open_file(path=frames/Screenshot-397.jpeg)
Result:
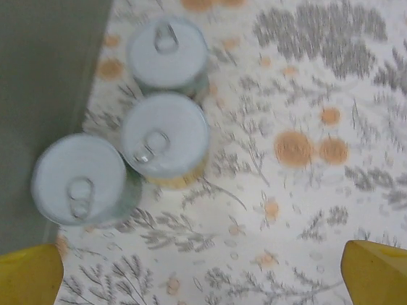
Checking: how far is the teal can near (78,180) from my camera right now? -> 8.7 inches
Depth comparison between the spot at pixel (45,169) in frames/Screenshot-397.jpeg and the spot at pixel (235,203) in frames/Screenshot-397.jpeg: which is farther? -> the spot at pixel (235,203) in frames/Screenshot-397.jpeg
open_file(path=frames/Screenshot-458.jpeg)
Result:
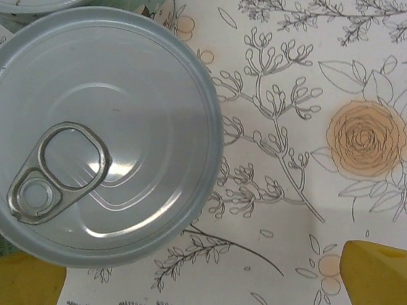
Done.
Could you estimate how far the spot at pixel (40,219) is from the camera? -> 3.0 inches
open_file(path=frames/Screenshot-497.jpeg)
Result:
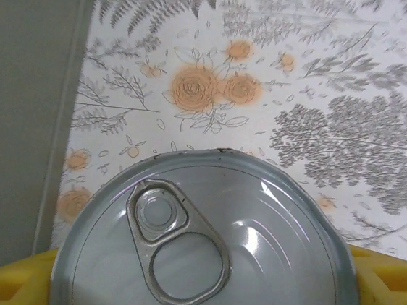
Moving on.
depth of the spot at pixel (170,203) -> 2.9 inches
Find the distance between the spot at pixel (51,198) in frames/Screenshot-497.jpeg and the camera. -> 8.8 inches
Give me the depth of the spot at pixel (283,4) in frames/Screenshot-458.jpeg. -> 5.7 inches
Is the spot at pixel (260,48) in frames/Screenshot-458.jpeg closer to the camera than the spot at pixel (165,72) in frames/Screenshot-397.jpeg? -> yes
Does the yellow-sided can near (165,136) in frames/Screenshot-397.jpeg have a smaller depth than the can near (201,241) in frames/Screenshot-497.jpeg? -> no
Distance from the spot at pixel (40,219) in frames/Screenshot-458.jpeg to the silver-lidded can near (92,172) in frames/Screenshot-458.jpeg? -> 0.8 inches
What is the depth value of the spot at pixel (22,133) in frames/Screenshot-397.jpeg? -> 8.2 inches
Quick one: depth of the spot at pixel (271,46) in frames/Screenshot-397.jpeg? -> 12.9 inches
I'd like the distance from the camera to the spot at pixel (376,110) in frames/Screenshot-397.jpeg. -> 11.9 inches
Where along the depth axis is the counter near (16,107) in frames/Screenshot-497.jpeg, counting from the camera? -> 6.8 inches
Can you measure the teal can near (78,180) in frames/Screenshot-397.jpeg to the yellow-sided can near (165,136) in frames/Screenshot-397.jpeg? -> 3.0 inches
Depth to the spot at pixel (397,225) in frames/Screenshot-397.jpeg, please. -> 10.6 inches
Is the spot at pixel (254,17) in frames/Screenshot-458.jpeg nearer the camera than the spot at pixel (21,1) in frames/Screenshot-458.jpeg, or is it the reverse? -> the spot at pixel (21,1) in frames/Screenshot-458.jpeg
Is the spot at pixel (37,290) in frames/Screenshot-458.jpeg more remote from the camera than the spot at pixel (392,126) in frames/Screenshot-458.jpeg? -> no
